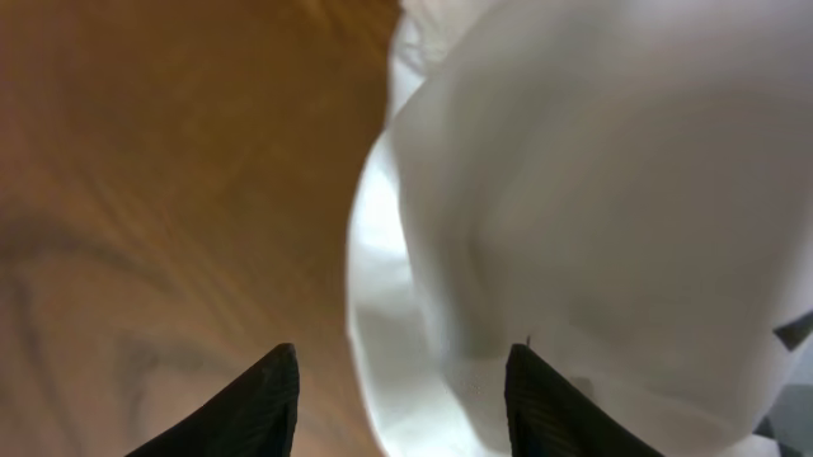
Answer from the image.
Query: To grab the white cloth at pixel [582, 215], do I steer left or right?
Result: Right.
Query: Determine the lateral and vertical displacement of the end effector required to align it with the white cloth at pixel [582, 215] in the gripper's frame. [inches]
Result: Right by 4.5 inches; down by 1.2 inches.
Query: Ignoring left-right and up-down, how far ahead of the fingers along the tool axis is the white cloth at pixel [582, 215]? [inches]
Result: Around 6.7 inches.
